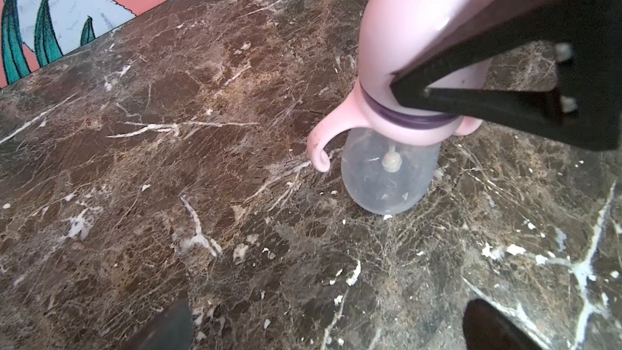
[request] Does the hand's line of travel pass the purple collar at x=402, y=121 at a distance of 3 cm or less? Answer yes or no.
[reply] no
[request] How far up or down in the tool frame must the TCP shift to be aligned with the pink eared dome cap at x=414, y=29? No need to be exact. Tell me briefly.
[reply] It's 0.08 m up in the gripper's frame.
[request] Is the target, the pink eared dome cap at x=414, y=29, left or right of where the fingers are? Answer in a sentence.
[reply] Relative to the gripper, the pink eared dome cap at x=414, y=29 is on the right.
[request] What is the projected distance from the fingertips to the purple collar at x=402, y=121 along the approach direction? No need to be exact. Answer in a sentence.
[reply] The approach depth from the fingertips to the purple collar at x=402, y=121 is about 0.07 m.
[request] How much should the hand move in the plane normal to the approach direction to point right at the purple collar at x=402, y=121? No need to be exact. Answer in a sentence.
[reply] It's 0.04 m right and 0.04 m up in the gripper's frame.
